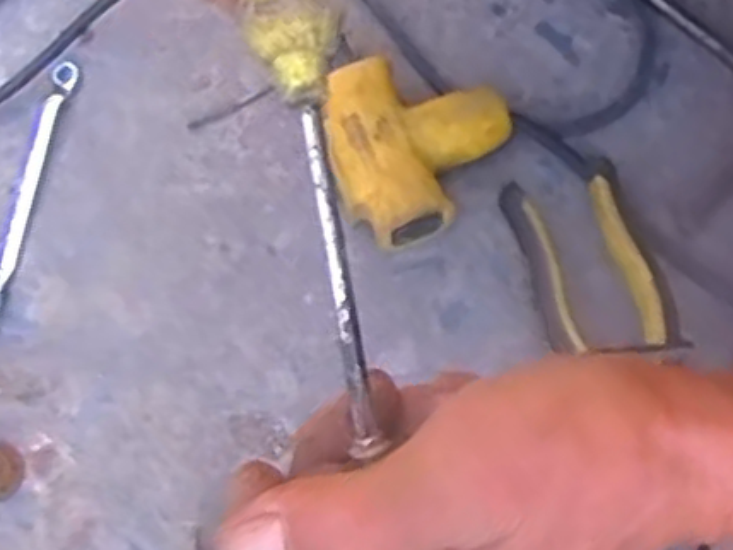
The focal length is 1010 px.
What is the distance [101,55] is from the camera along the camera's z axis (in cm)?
52.5

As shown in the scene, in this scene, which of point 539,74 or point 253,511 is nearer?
point 253,511

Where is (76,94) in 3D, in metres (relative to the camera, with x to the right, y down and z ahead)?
(-0.147, -0.092, 0.519)

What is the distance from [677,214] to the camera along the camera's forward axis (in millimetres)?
482

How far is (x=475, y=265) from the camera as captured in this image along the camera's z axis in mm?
484

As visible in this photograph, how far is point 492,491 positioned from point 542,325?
0.824ft

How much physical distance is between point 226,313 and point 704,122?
0.832ft

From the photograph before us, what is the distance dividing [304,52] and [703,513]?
5.88 inches

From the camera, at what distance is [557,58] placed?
0.515 m

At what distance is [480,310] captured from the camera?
1.555 feet

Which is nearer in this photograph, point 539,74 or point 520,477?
point 520,477

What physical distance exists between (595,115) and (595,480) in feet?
0.991

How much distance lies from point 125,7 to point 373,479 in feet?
1.224

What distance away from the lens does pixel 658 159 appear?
1.600ft

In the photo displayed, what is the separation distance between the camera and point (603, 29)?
520 mm

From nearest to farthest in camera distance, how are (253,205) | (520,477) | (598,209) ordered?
(520,477), (598,209), (253,205)

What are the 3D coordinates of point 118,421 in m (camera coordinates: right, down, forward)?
(-0.115, 0.068, 0.474)

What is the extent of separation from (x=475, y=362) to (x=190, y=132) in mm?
189

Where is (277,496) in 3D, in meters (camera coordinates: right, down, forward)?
(-0.020, 0.050, 0.231)

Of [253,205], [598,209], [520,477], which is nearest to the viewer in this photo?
[520,477]

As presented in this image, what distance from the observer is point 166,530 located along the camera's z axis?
1.494 feet

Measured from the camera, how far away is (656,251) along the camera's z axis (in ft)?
1.552

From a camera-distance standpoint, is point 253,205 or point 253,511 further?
point 253,205
